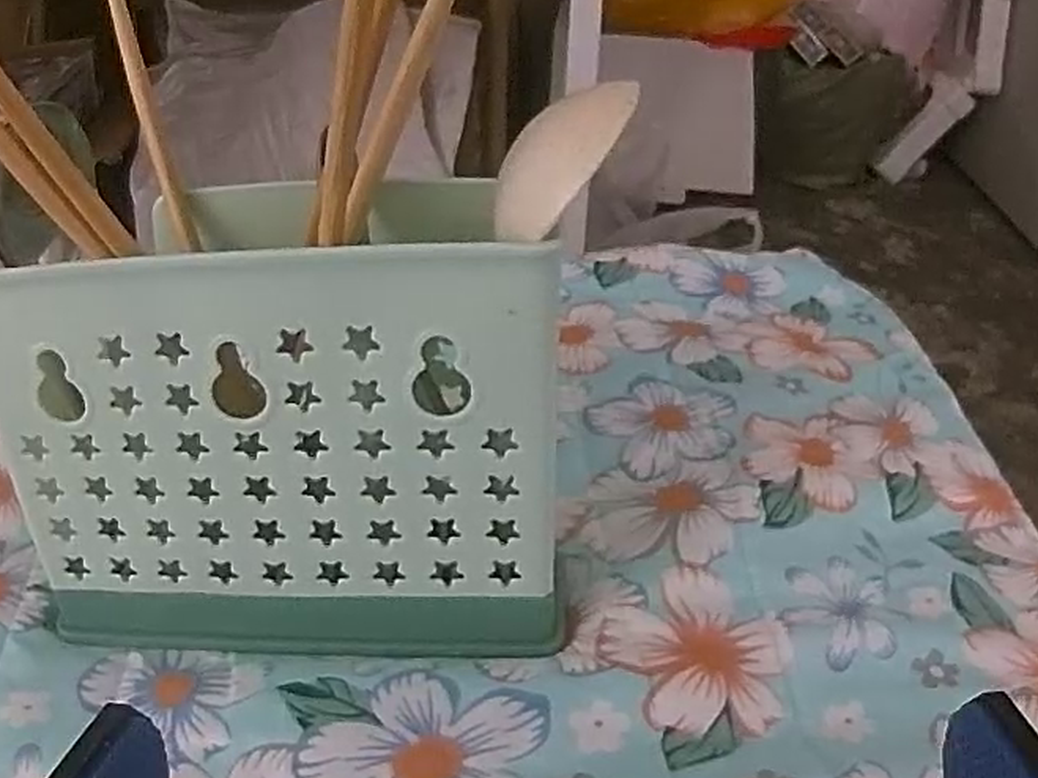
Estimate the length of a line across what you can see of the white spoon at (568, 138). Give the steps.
Real size ≈ 5.0 cm
Opposite edges: (496, 239), (609, 82)
Size in the image = sqrt((609 - 496)^2 + (239 - 82)^2) = 193 px
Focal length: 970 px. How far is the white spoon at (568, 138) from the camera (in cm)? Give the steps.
Depth = focal length * real size / size in the image = 970 * 5.0 / 193 = 25.1 cm
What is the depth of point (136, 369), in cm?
25.2
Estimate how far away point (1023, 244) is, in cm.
178.9
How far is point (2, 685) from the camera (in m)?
0.279
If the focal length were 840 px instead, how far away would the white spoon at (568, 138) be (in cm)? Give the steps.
Depth = focal length * real size / size in the image = 840 * 5.0 / 193 = 21.8 cm
